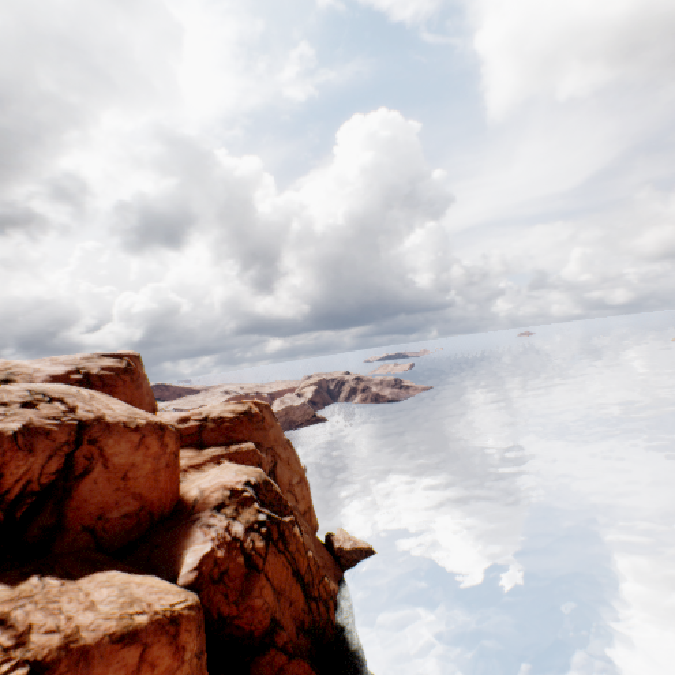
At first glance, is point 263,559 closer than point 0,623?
No

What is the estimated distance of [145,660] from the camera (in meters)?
21.7

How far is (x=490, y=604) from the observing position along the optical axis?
1594 inches

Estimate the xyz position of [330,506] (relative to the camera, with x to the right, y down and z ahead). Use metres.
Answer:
(-1.05, 26.83, 69.01)

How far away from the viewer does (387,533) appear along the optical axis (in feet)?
188

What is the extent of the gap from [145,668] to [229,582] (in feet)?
28.4

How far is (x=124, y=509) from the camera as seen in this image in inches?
1283

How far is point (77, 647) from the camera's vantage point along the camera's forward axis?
65.9 ft

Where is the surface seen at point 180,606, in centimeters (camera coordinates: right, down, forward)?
(-859, 1481, 2423)

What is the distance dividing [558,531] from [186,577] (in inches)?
1704

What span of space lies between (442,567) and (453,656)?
12657mm

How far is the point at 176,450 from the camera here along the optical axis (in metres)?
37.5

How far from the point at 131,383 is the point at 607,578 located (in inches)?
1927

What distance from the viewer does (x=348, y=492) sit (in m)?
73.6

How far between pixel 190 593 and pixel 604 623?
33.4 m

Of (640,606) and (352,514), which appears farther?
(352,514)

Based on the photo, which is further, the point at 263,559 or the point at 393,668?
the point at 393,668

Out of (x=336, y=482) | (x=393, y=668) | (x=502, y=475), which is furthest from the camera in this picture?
(x=336, y=482)

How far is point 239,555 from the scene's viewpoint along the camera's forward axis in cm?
3156

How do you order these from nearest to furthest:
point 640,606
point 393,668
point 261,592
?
point 261,592 → point 393,668 → point 640,606

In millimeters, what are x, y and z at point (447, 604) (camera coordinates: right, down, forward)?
(10466, 25411, 41416)

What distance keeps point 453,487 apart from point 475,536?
16029 mm

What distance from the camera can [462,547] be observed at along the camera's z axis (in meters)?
51.0
